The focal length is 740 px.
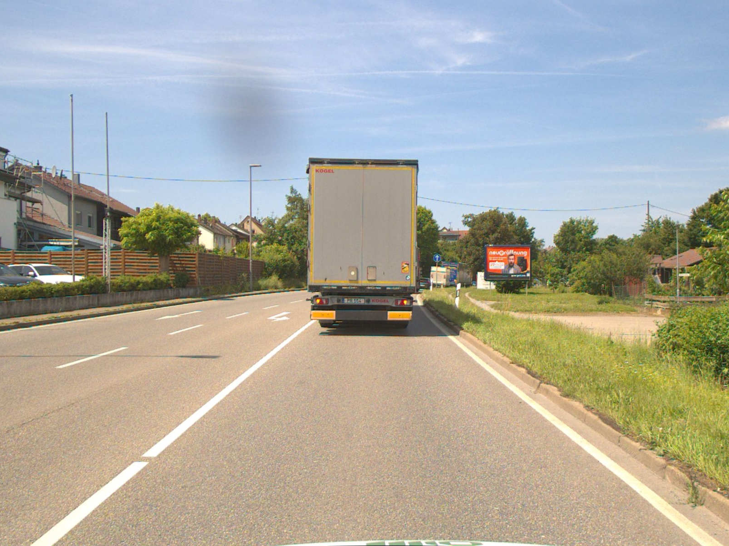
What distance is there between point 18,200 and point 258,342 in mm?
40877

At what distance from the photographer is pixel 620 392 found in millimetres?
7766

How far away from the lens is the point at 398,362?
12416 mm

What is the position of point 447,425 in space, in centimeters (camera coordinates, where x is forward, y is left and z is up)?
(733, -83, -145)

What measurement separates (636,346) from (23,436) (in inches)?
412

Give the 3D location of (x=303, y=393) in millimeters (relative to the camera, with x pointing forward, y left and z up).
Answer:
(9199, 765, -1436)

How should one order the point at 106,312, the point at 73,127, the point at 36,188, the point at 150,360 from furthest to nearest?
the point at 36,188 > the point at 73,127 > the point at 106,312 > the point at 150,360

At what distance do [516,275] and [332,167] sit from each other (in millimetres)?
45605

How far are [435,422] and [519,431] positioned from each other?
33.2 inches

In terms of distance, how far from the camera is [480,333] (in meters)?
15.5

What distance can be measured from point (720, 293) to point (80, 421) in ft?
35.7

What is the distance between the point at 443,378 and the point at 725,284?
7.25m

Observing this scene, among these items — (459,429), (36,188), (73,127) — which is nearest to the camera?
(459,429)

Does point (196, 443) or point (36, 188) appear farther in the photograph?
point (36, 188)

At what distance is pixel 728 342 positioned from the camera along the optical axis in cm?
1166

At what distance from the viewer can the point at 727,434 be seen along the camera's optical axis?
5780 mm

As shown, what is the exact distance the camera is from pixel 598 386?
8.39 meters

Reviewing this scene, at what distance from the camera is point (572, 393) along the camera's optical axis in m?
8.42

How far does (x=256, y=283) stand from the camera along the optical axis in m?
50.7

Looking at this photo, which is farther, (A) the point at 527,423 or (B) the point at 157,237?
(B) the point at 157,237

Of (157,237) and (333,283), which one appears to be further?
(157,237)

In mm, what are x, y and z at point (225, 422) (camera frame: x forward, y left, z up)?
(7457, 1395, -1432)

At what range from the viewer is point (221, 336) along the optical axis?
663 inches
